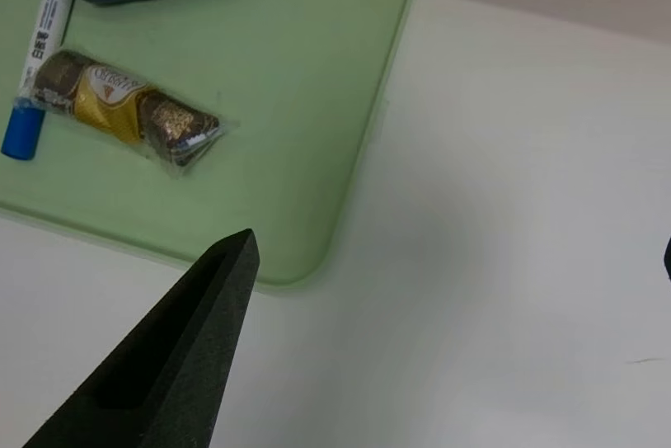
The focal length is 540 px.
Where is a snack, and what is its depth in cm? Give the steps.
Pixel: (82, 87)
Endpoints: (39, 69), (210, 147)
Span in the image = √((210 - 39)² + (147 - 69)²) = 188 px
Actual span ≈ 11.7 cm
Depth = focal length · actual span / span in the image = 540 · 11.7 / 188 = 33.6 cm
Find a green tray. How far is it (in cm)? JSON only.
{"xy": [268, 45], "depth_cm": 36.1}
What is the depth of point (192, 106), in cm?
35.5
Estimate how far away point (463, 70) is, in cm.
35.4
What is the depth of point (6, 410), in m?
0.33
